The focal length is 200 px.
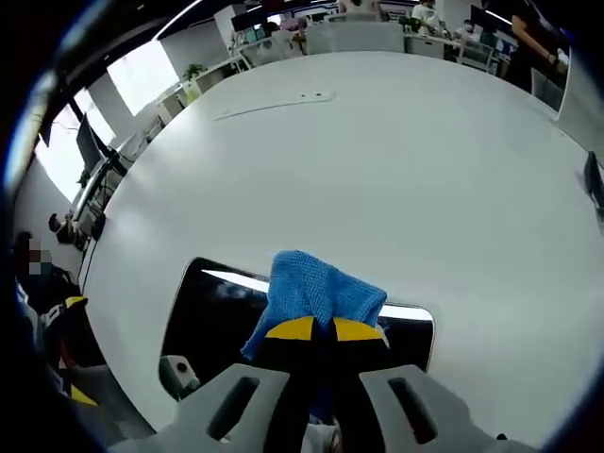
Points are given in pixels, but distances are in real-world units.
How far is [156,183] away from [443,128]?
0.536 m

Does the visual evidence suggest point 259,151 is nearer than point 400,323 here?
No

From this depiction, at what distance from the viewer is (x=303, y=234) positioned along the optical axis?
17.6 cm

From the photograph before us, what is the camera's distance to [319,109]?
299 millimetres

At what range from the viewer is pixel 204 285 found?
0.165 meters

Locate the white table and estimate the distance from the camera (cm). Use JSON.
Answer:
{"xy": [377, 160], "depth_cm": 20.5}

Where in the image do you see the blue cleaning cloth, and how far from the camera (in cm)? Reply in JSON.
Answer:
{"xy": [316, 291], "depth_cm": 11.4}

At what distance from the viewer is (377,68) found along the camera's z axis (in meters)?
0.408

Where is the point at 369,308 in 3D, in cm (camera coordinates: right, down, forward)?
(3.4, 4.8, 11.1)

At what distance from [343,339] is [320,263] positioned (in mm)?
51

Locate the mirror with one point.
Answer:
(212, 316)

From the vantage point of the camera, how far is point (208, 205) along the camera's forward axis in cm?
22.9

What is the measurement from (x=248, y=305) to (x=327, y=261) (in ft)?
0.241

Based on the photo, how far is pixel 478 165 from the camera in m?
0.173

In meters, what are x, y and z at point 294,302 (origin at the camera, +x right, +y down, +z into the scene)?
(-0.011, 0.044, 0.115)

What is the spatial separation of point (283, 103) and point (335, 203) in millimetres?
294

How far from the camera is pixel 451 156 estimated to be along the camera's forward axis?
188mm

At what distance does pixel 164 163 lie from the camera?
14.10 inches

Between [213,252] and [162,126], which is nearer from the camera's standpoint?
[213,252]
